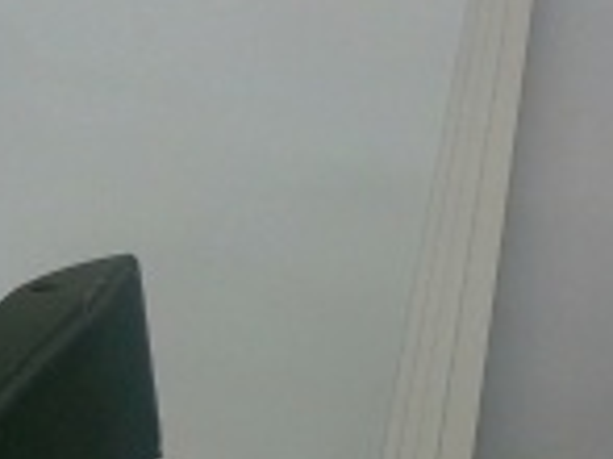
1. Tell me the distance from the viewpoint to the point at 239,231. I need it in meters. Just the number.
0.209
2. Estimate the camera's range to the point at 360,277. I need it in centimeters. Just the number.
19.8
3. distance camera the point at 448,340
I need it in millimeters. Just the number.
180
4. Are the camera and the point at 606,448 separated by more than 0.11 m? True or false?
True.
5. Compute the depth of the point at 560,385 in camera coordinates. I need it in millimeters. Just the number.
179
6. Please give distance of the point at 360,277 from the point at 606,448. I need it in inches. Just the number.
2.5
